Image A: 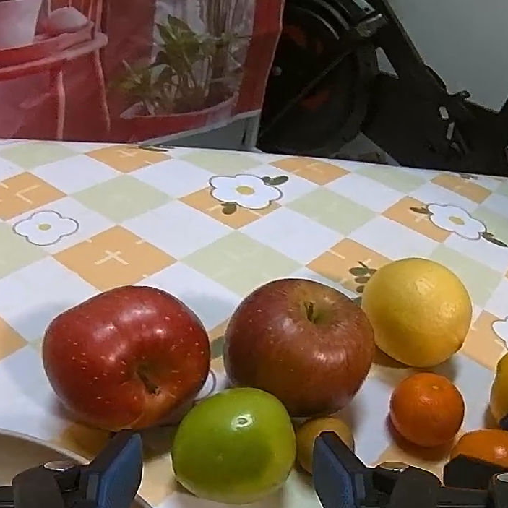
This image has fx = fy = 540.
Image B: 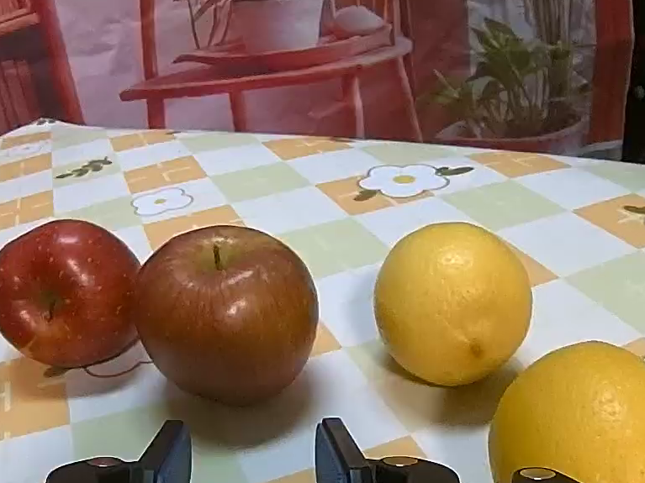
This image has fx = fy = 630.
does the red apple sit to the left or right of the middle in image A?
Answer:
Left
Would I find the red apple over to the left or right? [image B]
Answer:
Left
